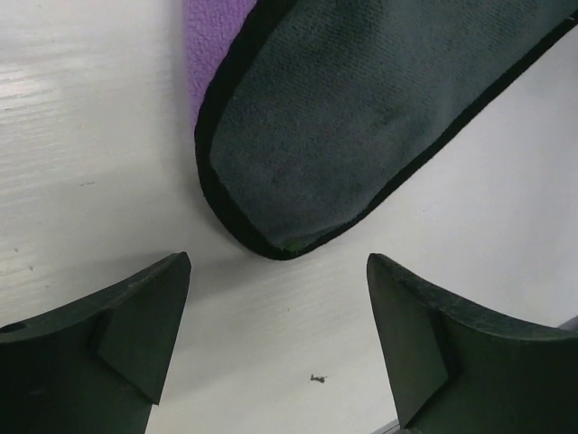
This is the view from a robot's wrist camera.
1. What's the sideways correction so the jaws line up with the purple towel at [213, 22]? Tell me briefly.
My estimate is 2.3 centimetres to the left.
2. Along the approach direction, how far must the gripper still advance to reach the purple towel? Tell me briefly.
5.8 centimetres ahead.
